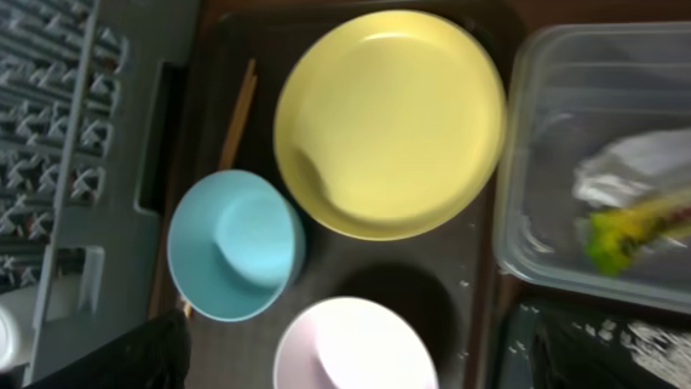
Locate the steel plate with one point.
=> The camera can't see the steel plate from here.
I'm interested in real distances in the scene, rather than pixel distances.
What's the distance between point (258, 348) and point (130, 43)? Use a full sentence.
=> Going straight from point (258, 348) to point (130, 43) covers 294 millimeters.
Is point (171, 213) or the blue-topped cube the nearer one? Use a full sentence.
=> I can't tell, because I don't see any blue-topped cube.
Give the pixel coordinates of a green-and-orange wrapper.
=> (641, 217)
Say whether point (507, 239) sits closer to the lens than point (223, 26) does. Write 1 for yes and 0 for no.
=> 1
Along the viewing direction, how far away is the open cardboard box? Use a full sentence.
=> This image doesn't seem to have an open cardboard box in it.
